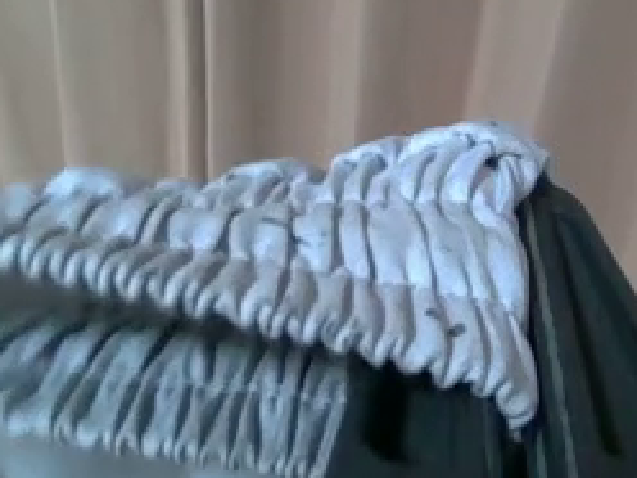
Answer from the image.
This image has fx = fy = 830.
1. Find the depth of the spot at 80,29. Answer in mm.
Approx. 908 millimetres.
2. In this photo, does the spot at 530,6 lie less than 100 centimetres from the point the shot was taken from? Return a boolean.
True
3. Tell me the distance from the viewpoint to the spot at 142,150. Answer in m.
Approx. 1.00 metres.
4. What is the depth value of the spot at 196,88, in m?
Approx. 0.92 metres.
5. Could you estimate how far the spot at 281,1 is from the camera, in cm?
Approx. 79 centimetres.
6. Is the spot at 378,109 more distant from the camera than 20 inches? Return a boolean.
True
